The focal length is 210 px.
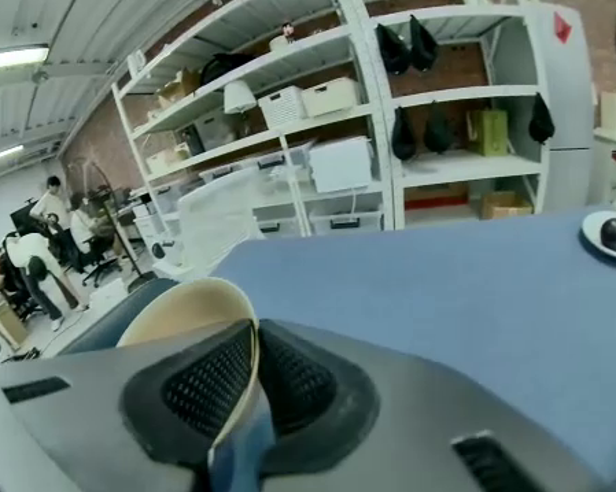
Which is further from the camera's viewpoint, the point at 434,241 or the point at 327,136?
the point at 327,136

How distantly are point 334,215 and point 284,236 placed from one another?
37.2cm

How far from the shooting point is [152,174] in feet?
4.605

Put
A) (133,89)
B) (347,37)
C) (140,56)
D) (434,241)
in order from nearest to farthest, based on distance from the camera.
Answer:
(434,241)
(347,37)
(140,56)
(133,89)

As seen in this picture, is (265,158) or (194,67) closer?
(265,158)

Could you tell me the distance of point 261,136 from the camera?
108.7 centimetres

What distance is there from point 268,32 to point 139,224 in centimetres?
242.7

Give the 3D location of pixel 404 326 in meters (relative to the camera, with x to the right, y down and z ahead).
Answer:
(0.098, 0.082, 0.206)

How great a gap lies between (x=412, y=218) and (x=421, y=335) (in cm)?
142.9

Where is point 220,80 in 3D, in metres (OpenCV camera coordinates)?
(-0.477, -0.979, 0.908)

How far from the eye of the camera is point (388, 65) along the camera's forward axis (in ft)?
2.467

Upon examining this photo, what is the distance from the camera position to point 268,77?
1.116 metres

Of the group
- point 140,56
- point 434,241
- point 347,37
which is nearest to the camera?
point 434,241

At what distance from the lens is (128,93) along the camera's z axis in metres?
1.050

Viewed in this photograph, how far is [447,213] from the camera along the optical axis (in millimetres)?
1415

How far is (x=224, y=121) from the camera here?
44.05 inches

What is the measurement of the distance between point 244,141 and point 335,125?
0.749 metres

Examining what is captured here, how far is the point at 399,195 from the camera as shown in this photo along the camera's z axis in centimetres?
110.2

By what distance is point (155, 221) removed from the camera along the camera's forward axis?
1872 mm

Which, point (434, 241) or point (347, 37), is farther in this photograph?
point (347, 37)

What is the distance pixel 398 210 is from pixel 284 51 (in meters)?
1.053

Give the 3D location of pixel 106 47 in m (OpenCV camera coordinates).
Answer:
(-2.238, -2.317, 0.992)

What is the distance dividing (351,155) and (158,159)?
1.508 meters
